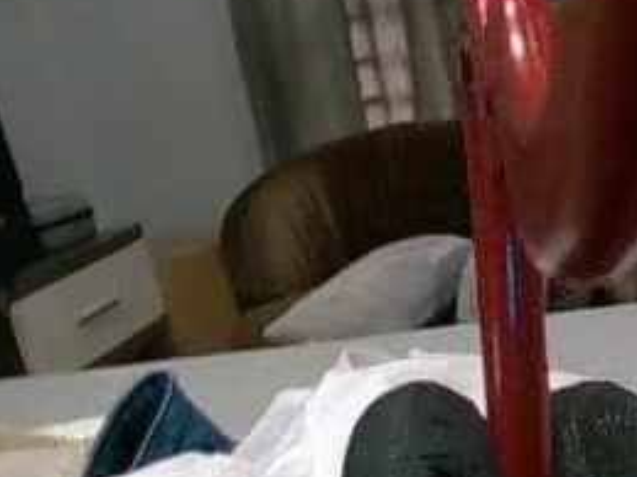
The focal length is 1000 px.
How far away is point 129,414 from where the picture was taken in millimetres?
452

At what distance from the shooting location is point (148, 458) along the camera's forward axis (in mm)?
418

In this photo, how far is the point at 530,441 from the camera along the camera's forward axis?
7.8 cm

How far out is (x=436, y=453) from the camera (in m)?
0.07

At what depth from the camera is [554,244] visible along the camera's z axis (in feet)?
0.20

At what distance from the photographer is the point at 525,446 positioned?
7.7 cm

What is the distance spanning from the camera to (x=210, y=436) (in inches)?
17.61

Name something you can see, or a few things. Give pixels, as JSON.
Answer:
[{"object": "red bar", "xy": [507, 261]}]

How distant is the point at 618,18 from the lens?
5.4 cm
